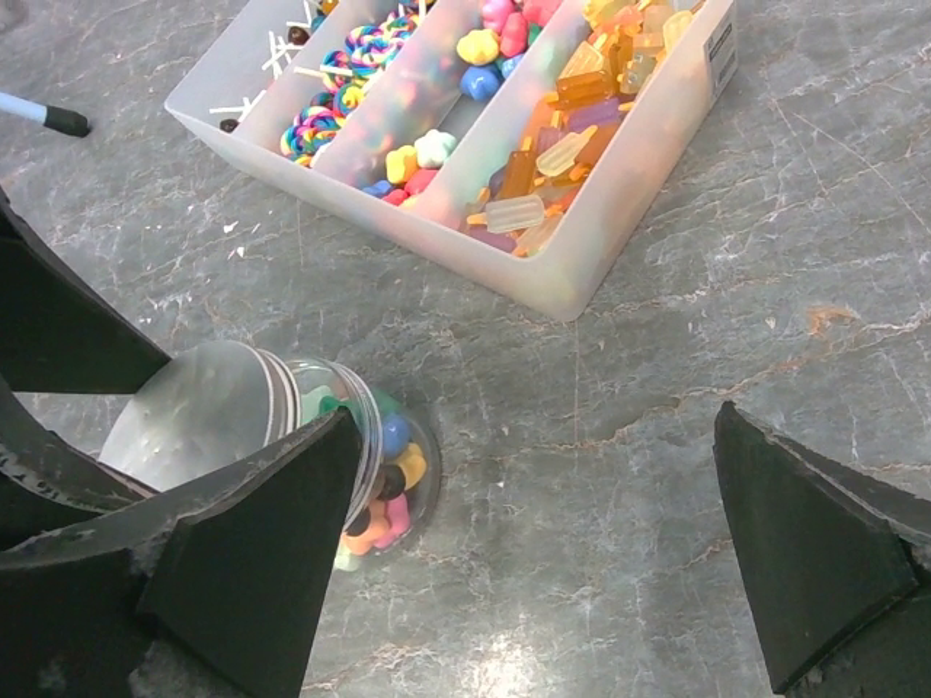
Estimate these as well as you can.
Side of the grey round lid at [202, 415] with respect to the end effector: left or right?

Hmm, left.

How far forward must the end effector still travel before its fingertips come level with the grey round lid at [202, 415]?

Around 0.038 m to go.

